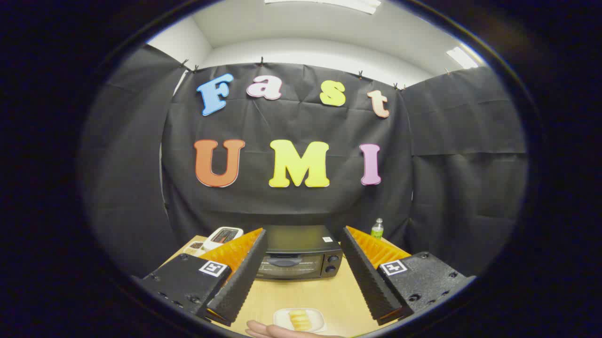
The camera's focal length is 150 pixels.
1. depth of the green bottle at (377, 228)
In inches, please. Answer in JSON.
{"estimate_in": 24.6}
2. Find the depth of the spot at pixel (357, 164). In inches, please. Answer in JSON.
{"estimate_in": 37.0}
3. If you measured from the camera, would the spot at pixel (289, 72) or the toaster oven at (297, 253) be closer? Answer in JSON.
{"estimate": "toaster oven at (297, 253)"}
4. How far away from the viewer does the spot at pixel (394, 117) sit? In inches, please. Answer in JSON.
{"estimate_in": 40.8}
5. How far off is the spot at pixel (371, 71) from whoever took this picture? In inches, please. Answer in JSON.
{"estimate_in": 42.7}
6. How far does the spot at pixel (324, 152) lie from the point of view of this shot? In inches, please. Answer in JSON.
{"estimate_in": 36.7}
